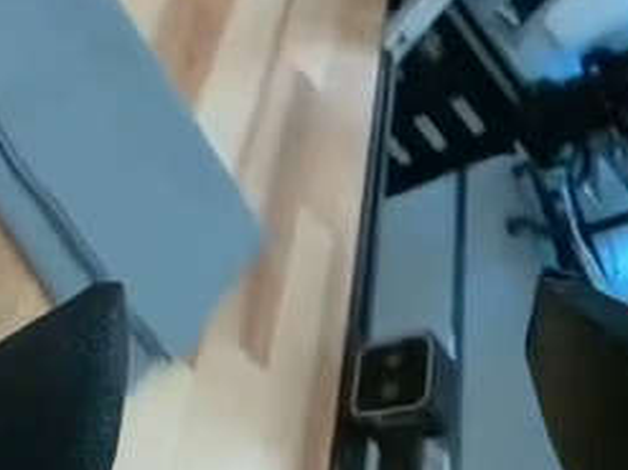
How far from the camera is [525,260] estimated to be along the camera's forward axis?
308.5 cm

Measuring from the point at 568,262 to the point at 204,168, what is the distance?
123.68 inches

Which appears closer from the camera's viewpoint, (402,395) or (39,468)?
(39,468)

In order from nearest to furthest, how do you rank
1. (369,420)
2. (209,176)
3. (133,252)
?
1. (133,252)
2. (209,176)
3. (369,420)

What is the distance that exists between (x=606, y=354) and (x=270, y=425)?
0.31 m

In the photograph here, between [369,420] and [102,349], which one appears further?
[369,420]

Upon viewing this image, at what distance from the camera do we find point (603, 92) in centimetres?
82.3

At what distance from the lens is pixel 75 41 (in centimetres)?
34.2

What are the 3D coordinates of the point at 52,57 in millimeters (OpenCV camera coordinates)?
(-108, -73, 328)

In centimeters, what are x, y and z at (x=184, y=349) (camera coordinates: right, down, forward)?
(-5.5, 4.8, 34.7)

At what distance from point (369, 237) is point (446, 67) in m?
0.32

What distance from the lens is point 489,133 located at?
841 mm

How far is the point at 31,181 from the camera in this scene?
0.30 m

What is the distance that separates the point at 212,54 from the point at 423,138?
428mm

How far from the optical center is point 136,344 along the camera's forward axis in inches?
12.90

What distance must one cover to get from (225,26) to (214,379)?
0.21m

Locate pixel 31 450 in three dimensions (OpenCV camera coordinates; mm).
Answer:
(-25, 19, 72)

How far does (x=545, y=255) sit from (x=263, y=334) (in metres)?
3.02

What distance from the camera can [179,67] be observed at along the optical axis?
16.39 inches

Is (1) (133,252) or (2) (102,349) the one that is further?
(1) (133,252)

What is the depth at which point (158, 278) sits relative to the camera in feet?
1.13

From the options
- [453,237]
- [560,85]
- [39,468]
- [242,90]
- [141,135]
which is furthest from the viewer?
[453,237]

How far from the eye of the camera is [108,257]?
0.32 m
